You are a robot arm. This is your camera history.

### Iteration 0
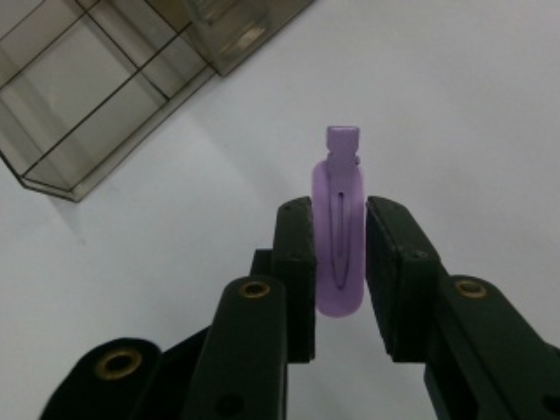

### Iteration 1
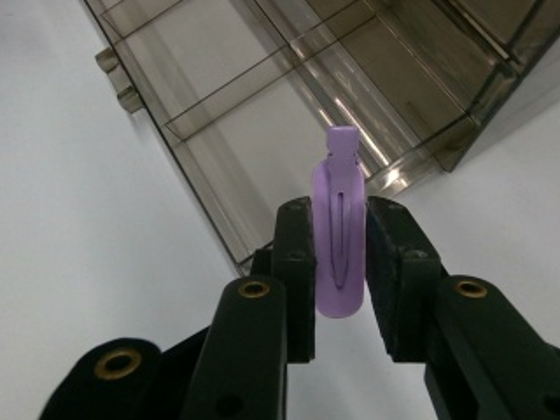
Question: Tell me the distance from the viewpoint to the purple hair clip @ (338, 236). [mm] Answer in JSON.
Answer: {"estimate_mm": 94}

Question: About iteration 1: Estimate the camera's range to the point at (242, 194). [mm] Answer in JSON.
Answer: {"estimate_mm": 172}

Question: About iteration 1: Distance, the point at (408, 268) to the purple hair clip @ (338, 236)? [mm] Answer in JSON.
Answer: {"estimate_mm": 25}

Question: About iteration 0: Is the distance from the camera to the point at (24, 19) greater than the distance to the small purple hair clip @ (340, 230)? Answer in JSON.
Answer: {"estimate": true}

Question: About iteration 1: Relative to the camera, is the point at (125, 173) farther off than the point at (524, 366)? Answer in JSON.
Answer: {"estimate": true}

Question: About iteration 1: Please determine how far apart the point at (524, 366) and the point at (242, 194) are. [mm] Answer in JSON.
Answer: {"estimate_mm": 135}

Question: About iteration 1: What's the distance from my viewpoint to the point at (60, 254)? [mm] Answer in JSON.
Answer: {"estimate_mm": 182}

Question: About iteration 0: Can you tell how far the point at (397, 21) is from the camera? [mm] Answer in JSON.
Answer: {"estimate_mm": 177}

